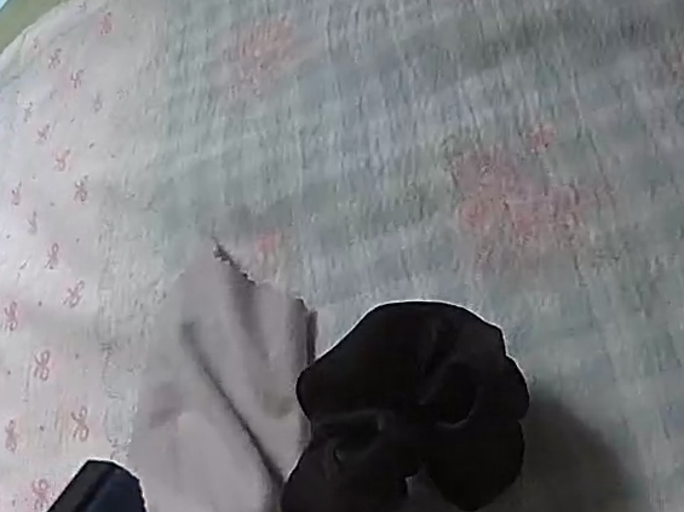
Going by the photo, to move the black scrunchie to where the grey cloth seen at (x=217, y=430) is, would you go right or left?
left

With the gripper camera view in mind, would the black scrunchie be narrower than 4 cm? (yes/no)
no

